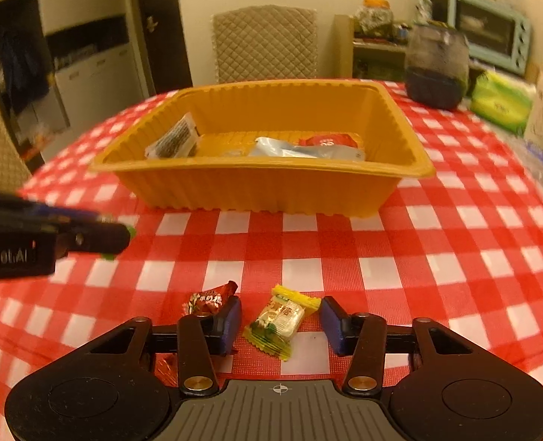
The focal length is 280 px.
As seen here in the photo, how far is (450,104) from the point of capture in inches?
15.92

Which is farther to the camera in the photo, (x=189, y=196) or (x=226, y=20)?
(x=226, y=20)

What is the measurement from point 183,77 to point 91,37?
1194mm

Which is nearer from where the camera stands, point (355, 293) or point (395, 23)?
point (355, 293)

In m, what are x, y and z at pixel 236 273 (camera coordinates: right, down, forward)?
(-0.025, 0.038, 0.194)

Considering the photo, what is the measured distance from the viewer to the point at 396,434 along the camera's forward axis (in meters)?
0.037

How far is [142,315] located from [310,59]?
3.728ft

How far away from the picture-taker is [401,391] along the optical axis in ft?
0.161

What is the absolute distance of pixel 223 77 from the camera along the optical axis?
1.064m

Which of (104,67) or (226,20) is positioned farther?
(104,67)

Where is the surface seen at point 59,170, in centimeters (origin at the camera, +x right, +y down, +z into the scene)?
(-35.8, -9.0, 36.6)

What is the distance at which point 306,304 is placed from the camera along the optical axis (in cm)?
16.0

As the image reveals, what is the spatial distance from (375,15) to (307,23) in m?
0.289

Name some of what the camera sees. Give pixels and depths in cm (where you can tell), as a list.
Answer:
- red wrapped candy (207, 300)
- yellow wrapped candy (278, 322): 15.1 cm

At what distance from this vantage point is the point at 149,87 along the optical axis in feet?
9.072

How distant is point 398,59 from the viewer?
1113 mm

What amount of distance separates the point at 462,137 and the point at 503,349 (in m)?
0.330

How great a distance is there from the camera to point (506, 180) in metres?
0.250
